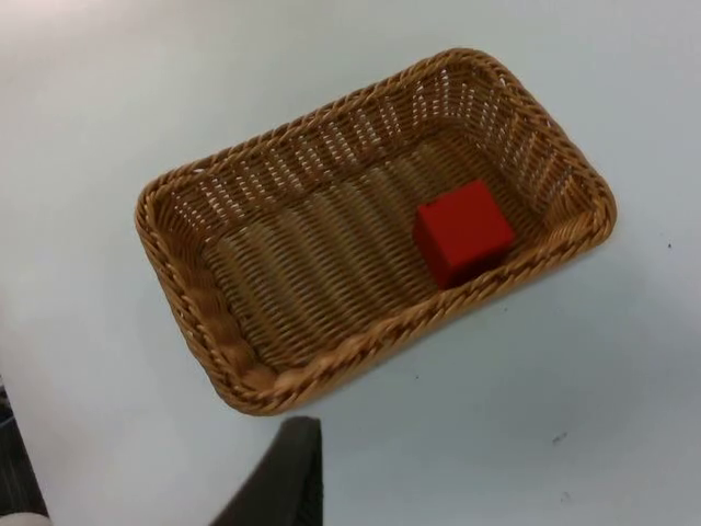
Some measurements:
1. Length of the basket (longest side)? (in cm) Answer in a sentence.
I'd put the basket at 29.8 cm.
2. What's the minimum gripper opening that fits around the red cube? (in cm) Answer in a sentence.
It's about 6.2 cm across.
